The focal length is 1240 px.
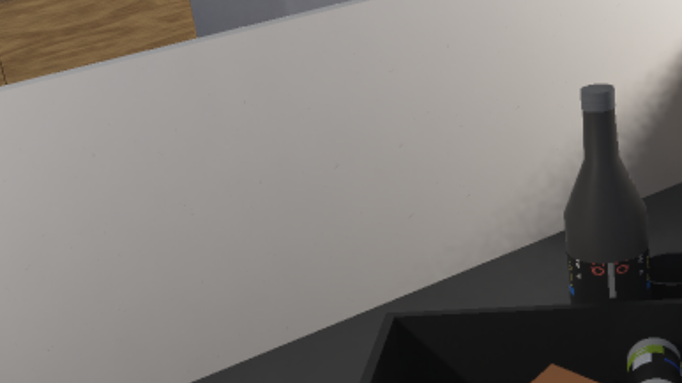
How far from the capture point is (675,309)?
1.061 metres

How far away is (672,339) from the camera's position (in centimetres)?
107.1

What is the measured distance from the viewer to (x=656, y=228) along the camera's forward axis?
1.525 metres

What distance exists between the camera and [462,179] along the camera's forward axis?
1457 millimetres

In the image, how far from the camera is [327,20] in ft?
4.319
